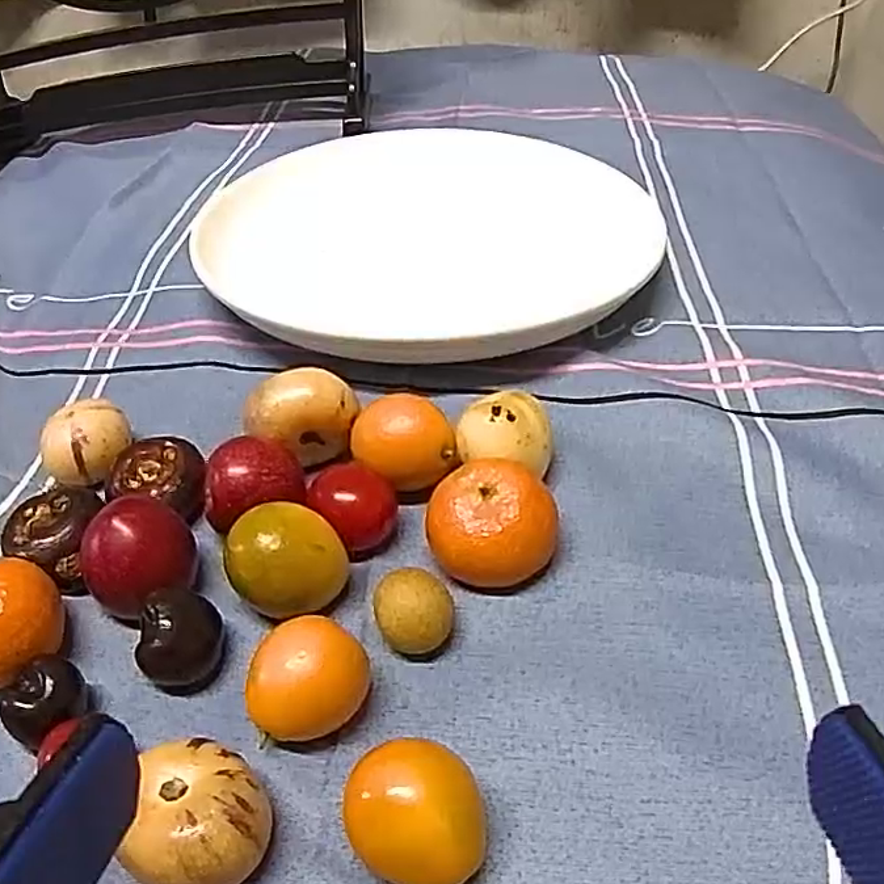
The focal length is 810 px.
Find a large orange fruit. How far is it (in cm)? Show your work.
Position in the image: (403, 438)
Endpoints: (375, 470), (438, 408)
Size in pixels = √((438 - 375)² + (470 - 408)²) = 88 px
Actual size ≈ 3.3 cm
Distance from the camera = focal length × actual size / size in pixels = 810 × 3.3 / 88 = 30.4 cm
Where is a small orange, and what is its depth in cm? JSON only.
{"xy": [1, 615], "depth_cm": 22.2}
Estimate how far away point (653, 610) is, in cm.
26.8
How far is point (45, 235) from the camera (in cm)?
47.7
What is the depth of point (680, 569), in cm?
28.1
